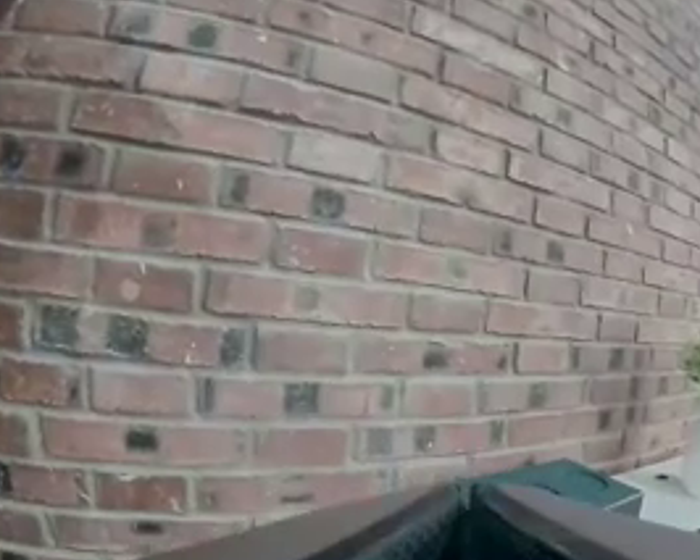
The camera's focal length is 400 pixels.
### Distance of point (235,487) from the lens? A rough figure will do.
Roughly 465mm

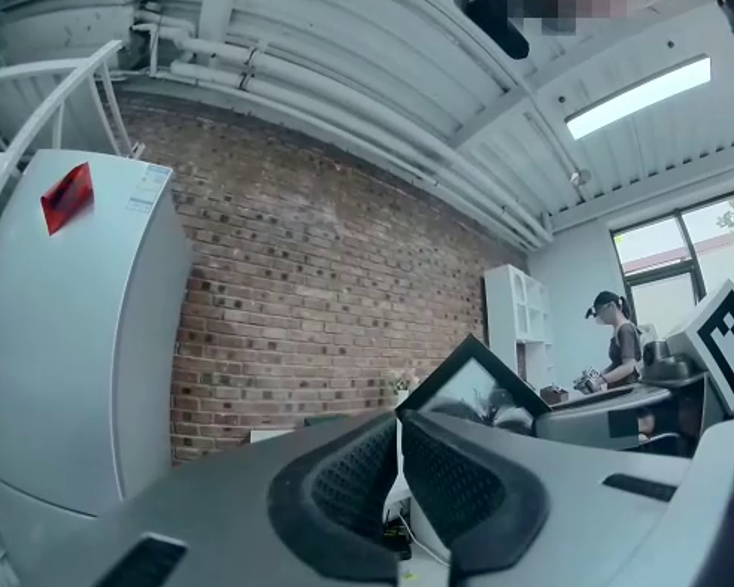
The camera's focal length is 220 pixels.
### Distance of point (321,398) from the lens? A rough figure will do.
Roughly 1133mm

